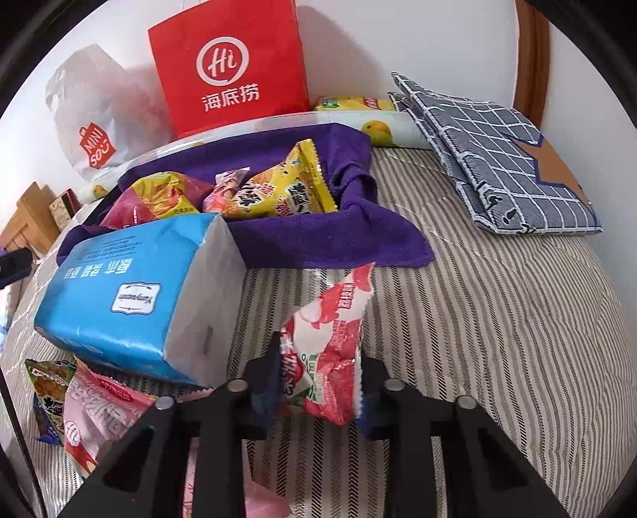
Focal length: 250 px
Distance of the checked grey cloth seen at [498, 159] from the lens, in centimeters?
Depth: 19.8cm.
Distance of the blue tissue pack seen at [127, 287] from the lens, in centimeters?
Depth: 8.7cm.
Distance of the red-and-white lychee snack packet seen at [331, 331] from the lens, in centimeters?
Depth: 9.3cm.
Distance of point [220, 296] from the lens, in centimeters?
Depth: 12.0cm.
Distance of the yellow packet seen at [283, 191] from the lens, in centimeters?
Depth: 14.9cm.
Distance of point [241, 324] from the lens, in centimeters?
Depth: 14.1cm.
